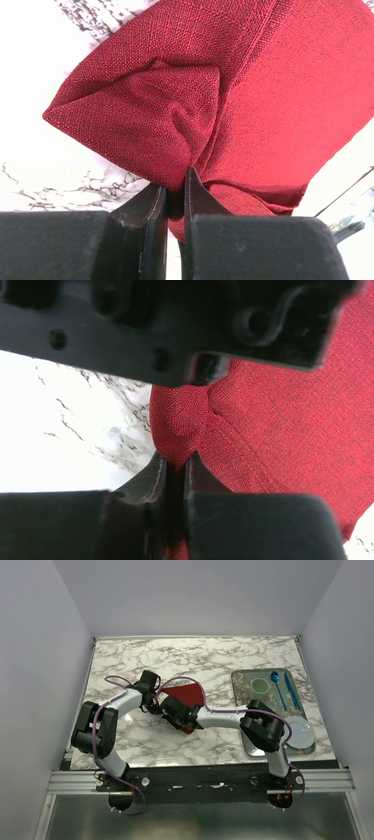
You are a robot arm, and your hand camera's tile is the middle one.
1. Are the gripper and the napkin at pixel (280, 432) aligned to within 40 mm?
no
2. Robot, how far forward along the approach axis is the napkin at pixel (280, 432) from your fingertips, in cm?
1.7
